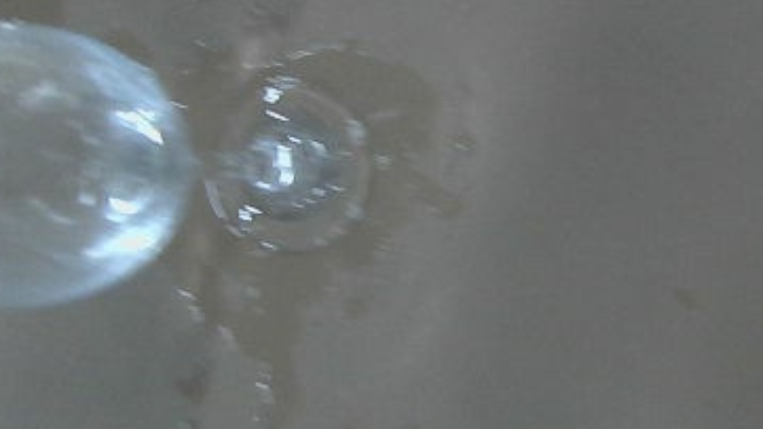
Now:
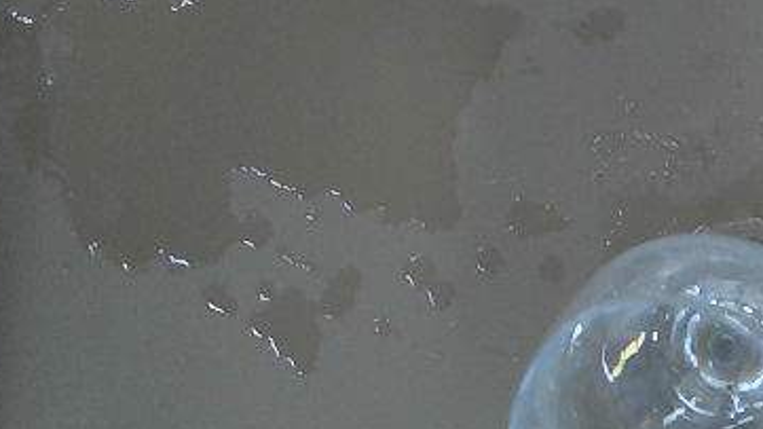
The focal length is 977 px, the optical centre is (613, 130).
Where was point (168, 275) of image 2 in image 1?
out of view
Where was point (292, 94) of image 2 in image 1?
out of view
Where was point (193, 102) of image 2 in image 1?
out of view
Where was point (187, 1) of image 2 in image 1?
out of view
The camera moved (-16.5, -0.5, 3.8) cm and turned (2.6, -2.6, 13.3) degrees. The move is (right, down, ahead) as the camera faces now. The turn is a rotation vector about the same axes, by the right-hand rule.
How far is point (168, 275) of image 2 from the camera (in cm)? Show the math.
Same point in image 1: out of view, so can't triangulate
Depth by eye ≈ 44.4 cm
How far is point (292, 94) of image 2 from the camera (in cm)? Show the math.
Same point in image 1: out of view, so can't triangulate
Depth by eye ≈ 43.2 cm
